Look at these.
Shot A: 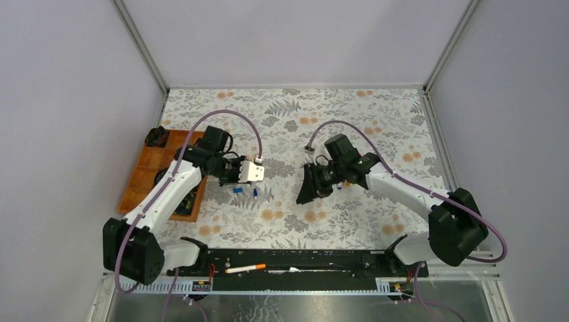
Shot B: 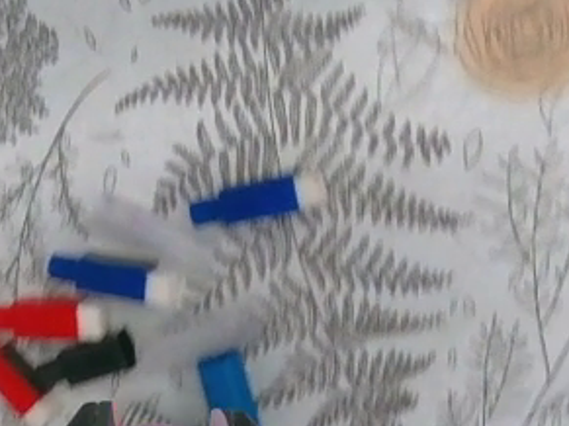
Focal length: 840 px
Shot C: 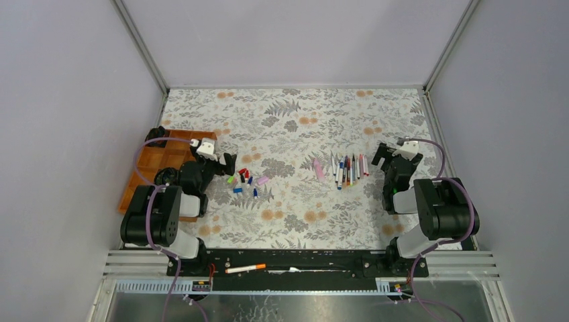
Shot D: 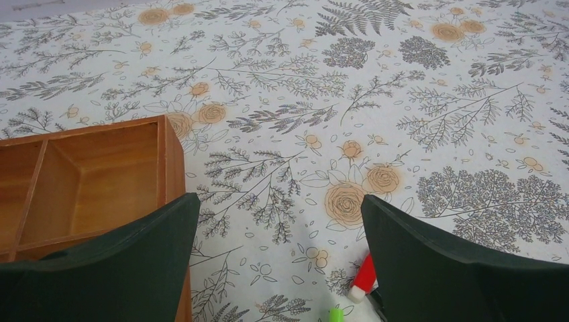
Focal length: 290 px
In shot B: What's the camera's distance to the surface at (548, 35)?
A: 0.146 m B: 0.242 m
B

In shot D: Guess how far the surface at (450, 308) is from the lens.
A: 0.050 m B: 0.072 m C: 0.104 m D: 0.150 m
B

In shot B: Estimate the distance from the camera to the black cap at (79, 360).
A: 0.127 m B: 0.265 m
B

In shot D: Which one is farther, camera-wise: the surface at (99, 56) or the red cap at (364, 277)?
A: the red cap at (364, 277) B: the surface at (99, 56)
B

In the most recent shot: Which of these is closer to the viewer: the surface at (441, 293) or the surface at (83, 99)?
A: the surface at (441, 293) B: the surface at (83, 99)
A

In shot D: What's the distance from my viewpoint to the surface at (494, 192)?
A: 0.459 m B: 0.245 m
B

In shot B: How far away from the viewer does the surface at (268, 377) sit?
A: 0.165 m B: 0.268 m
B

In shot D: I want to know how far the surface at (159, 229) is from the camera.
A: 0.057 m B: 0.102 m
B

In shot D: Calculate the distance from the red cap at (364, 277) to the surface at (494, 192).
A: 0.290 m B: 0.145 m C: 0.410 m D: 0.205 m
B

